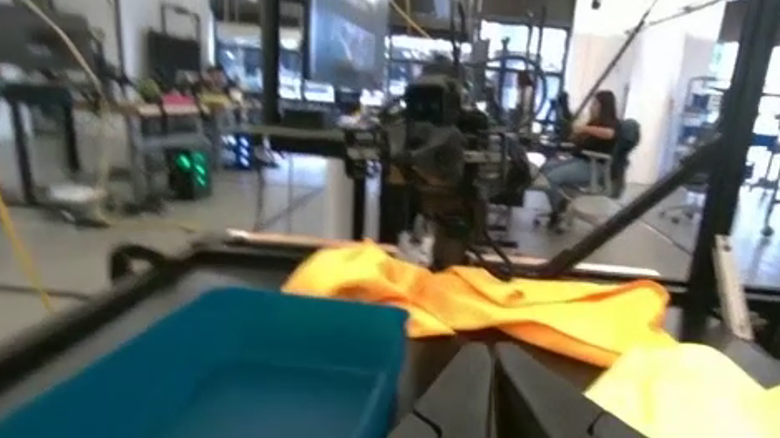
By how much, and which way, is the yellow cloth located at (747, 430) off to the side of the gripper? Probably 23.7 centimetres right.
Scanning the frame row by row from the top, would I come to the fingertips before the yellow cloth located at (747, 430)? Yes.
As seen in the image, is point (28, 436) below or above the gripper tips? In the image, point (28, 436) is below the gripper tips.
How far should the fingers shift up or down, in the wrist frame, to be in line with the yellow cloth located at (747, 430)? 21.1 centimetres down.
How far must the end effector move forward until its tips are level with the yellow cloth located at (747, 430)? Approximately 27.1 centimetres.
